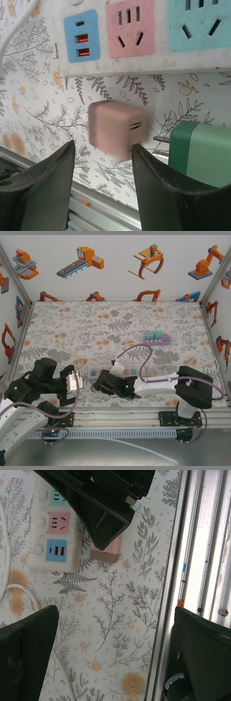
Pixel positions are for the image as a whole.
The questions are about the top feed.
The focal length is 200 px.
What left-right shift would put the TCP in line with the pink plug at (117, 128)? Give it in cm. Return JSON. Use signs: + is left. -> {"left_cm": -1.1}
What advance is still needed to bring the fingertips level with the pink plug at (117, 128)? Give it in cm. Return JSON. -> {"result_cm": 1.5}
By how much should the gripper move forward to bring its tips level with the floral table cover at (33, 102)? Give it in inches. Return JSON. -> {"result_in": 4.5}
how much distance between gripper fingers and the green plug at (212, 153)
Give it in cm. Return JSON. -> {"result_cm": 7.2}
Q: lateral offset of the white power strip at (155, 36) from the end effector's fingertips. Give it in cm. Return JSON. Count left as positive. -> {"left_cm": -3.1}
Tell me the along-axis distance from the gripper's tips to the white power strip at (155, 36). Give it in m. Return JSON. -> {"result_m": 0.032}
